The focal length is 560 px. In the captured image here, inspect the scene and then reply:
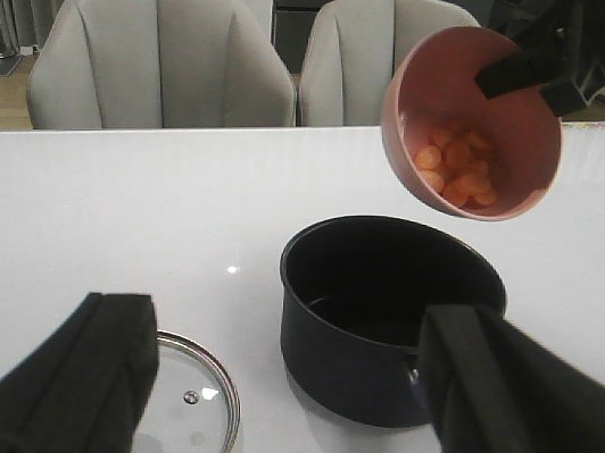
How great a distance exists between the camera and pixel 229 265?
0.571 metres

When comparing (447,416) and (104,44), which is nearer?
(447,416)

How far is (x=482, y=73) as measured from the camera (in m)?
0.397

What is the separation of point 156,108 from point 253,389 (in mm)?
810

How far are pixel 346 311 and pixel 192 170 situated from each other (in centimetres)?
33.7

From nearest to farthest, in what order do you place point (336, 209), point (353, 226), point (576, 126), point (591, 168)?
point (353, 226)
point (336, 209)
point (591, 168)
point (576, 126)

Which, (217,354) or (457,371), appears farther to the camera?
(217,354)

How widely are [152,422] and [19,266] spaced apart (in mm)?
240

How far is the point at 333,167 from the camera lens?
0.795 meters

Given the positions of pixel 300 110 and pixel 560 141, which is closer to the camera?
pixel 560 141

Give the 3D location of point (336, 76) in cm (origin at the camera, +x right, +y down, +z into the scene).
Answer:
(6.9, -31.1, 114.8)

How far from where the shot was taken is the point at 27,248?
568mm

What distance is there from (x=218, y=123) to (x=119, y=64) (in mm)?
217

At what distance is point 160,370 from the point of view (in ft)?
1.450

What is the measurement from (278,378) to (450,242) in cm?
18.2

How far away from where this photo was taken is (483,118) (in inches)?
16.28

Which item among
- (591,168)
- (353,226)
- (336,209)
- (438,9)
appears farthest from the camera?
(438,9)

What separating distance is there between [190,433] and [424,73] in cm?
30.3

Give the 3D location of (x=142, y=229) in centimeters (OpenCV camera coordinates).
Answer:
(-17.7, 0.4, 61.4)

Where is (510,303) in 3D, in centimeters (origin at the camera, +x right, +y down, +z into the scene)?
(20.2, 7.5, 55.4)

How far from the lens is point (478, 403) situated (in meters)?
0.088

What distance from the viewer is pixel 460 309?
0.361 ft

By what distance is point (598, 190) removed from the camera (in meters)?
0.798
